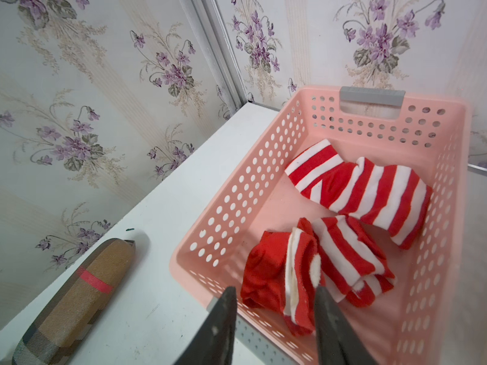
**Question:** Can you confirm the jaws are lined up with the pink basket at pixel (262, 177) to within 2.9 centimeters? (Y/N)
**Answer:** N.

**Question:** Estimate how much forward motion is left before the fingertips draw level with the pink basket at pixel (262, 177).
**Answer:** Close to 0.200 meters.

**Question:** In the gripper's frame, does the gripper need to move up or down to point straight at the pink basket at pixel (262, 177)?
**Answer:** Shift down.

